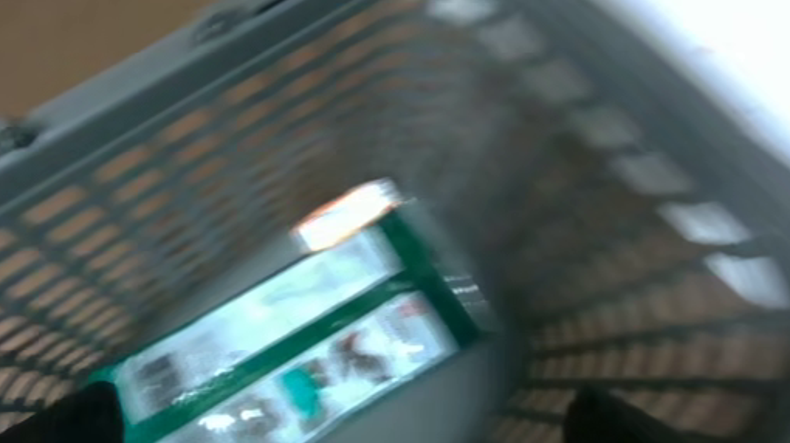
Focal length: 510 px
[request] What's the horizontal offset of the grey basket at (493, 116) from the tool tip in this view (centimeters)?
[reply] right by 9.7 centimeters
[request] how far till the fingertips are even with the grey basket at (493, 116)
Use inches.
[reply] 9.7 inches
